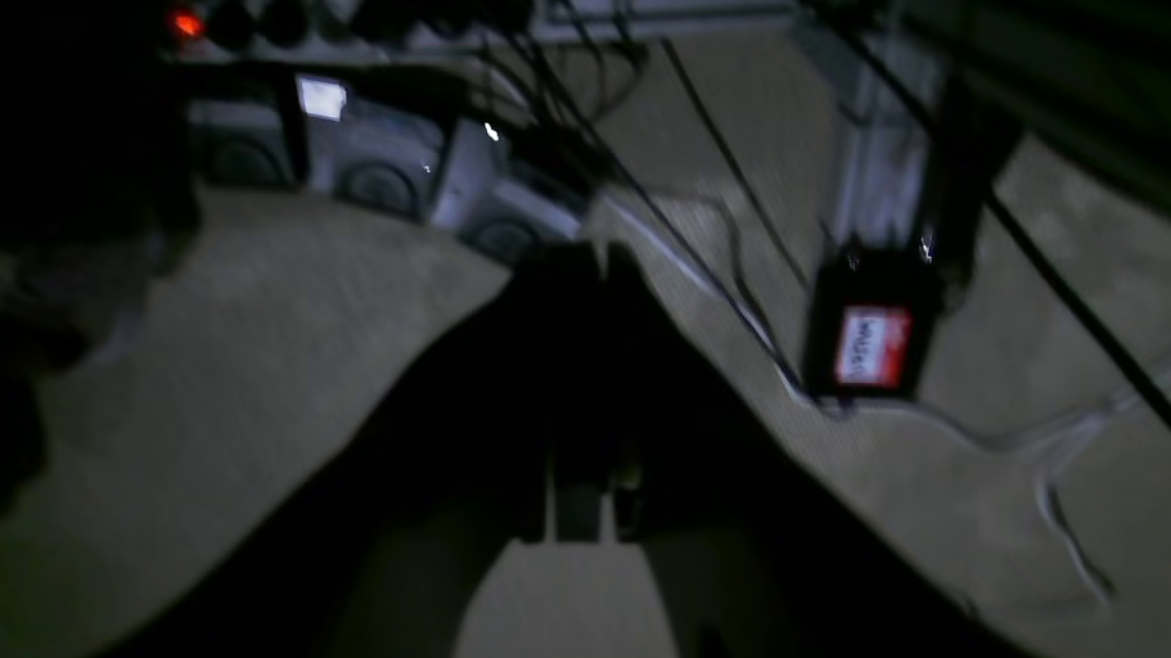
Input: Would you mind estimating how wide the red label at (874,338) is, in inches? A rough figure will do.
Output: about 2 inches
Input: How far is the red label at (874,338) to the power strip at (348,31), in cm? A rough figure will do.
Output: about 49 centimetres
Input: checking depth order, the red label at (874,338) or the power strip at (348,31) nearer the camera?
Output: the power strip
